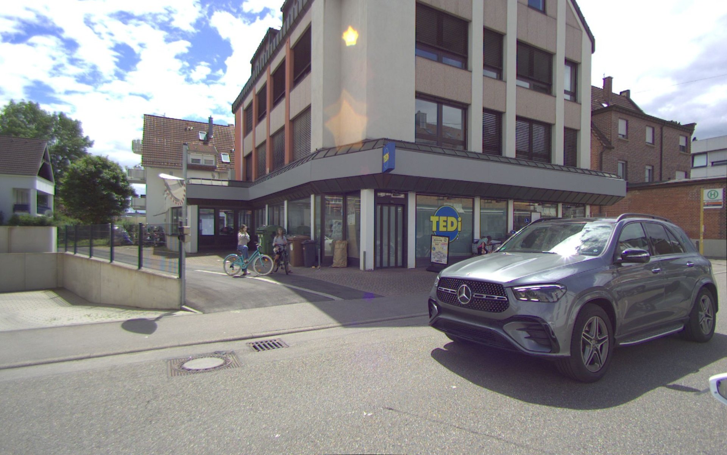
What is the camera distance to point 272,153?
62.9ft

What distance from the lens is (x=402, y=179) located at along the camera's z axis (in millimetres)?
11656

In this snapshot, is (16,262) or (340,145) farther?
(16,262)

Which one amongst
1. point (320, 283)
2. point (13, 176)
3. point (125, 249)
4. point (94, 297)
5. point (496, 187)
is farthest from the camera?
point (13, 176)

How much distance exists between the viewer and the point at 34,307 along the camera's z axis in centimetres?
1033

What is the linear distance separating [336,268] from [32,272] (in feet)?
42.7

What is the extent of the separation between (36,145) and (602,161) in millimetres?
56864

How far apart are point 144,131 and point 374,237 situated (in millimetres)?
34257

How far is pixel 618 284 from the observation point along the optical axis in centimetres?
420

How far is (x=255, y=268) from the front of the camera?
35.8 feet

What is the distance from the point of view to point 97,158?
39.6 m

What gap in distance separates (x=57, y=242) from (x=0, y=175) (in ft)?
111

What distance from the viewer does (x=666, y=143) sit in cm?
3109

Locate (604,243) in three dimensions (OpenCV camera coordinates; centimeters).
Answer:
(340, 19, 531)

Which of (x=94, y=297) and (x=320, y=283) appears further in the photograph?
(x=94, y=297)

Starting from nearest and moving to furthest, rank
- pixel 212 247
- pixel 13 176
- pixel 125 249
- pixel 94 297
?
1. pixel 125 249
2. pixel 94 297
3. pixel 212 247
4. pixel 13 176

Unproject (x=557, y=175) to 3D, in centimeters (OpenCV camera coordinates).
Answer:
(781, -214, 1523)

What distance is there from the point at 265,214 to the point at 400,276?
1090 centimetres

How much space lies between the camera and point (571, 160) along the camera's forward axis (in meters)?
17.7

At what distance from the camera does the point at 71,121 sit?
57958 millimetres

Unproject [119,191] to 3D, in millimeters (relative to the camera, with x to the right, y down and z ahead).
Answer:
(-27482, -4160, 41536)

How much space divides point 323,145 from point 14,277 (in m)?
13.4

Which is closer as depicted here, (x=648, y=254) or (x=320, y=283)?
(x=648, y=254)
